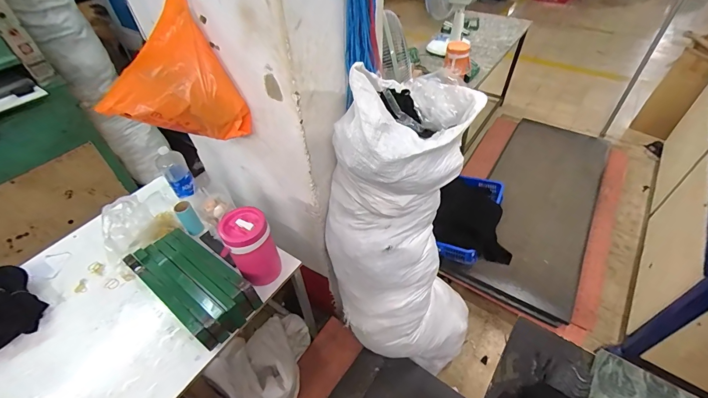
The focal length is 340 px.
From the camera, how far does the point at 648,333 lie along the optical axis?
4.571 feet

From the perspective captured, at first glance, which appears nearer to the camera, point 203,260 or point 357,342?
point 203,260

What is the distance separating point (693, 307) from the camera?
3.892 feet

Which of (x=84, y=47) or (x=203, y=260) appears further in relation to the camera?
(x=84, y=47)

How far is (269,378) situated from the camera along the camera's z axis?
1330mm

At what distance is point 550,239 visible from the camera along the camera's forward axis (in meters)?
1.889

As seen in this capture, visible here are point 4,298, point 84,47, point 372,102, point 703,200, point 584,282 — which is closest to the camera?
point 372,102

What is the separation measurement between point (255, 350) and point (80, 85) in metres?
1.973

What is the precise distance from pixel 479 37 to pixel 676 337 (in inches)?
78.37

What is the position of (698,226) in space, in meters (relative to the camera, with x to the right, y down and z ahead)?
(1.407, 0.114, 1.376)

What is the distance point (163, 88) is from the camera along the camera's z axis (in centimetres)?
86.4

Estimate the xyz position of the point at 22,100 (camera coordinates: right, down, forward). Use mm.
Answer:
(-1537, -456, 1561)

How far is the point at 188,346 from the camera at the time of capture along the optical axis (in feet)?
3.275

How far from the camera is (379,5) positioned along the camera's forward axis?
967mm

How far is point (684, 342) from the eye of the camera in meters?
1.277

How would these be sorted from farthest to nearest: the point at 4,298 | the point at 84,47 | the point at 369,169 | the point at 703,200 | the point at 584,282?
the point at 84,47 → the point at 584,282 → the point at 703,200 → the point at 4,298 → the point at 369,169

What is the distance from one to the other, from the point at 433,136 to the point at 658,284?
1.402 meters

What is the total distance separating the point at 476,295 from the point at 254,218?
1304 mm

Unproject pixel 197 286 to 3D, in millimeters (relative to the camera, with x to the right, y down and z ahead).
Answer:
(-480, 268, 1034)

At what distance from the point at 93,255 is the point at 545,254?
205.4 centimetres

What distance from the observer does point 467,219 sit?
1799mm

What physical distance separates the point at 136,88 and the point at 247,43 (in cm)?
30.6

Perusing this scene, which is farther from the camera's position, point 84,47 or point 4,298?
point 84,47
